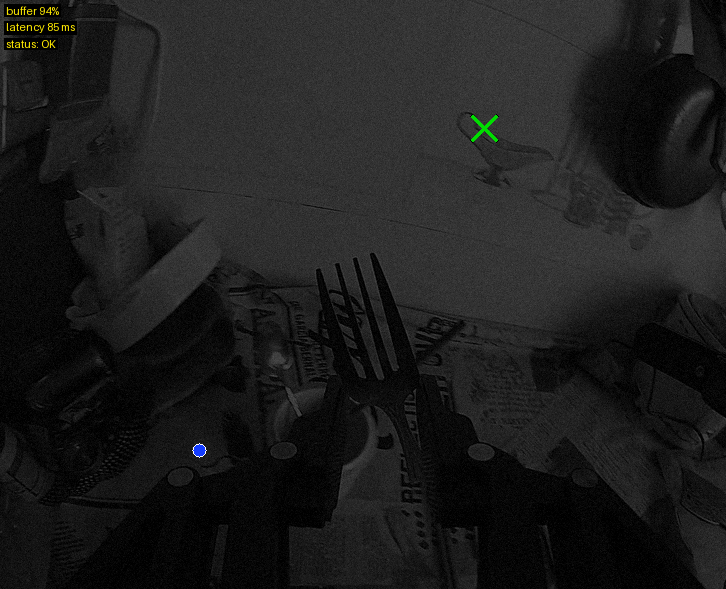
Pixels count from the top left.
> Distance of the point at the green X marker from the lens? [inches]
Approximately 13.7 in.
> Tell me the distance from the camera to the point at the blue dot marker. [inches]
It's 12.1 in away.
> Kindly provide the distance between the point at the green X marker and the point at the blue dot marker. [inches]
About 18.6 in.
